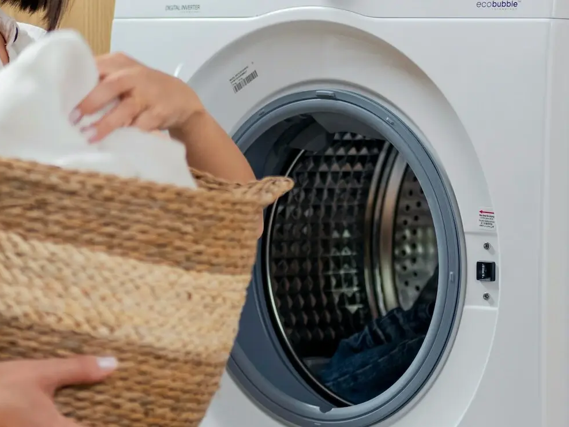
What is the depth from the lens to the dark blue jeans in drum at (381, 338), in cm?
231.8
